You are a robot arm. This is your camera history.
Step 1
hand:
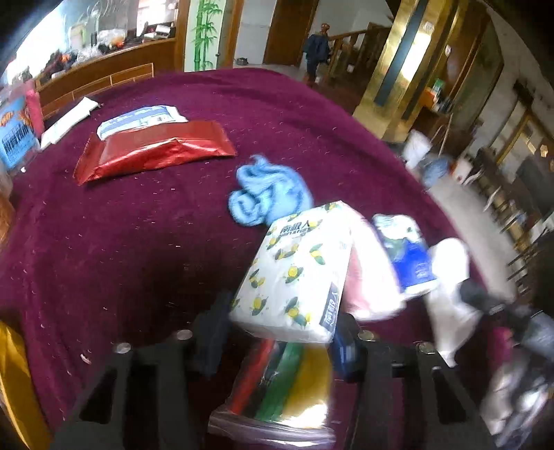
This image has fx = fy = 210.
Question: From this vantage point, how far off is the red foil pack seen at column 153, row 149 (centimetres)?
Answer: About 16.4 centimeters from the camera.

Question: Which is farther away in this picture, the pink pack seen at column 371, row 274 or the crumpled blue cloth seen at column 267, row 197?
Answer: I'd go with the crumpled blue cloth.

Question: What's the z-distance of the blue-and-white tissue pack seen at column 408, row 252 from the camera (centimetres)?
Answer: Depth: 13.7 centimeters.

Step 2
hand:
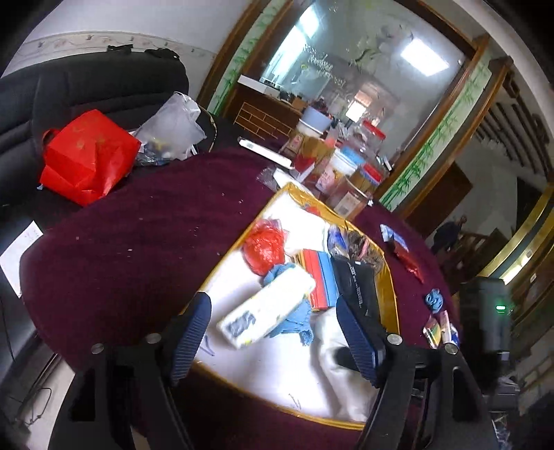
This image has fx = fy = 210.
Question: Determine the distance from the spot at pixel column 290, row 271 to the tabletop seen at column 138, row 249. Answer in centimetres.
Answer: That's roughly 14.7 centimeters.

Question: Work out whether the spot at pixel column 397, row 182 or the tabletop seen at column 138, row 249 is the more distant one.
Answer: My answer is the spot at pixel column 397, row 182.

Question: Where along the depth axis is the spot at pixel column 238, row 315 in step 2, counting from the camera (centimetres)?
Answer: Roughly 15.6 centimeters from the viewpoint.

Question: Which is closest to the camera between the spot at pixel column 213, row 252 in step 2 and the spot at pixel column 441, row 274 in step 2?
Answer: That's the spot at pixel column 213, row 252 in step 2.

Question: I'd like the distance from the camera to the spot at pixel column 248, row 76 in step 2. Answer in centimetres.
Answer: It's 115.4 centimeters away.

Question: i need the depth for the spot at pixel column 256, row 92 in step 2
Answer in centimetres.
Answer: Looks like 115.0 centimeters.

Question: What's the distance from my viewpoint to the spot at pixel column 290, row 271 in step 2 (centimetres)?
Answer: Depth: 19.9 centimeters.

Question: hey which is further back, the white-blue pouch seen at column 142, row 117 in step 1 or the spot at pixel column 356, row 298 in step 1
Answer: That would be the white-blue pouch seen at column 142, row 117 in step 1.

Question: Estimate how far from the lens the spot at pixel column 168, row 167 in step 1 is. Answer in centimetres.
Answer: I'd say 17.9 centimeters.

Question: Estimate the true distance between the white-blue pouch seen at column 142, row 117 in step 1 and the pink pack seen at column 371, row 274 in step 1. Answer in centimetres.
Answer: Just about 28.8 centimeters.

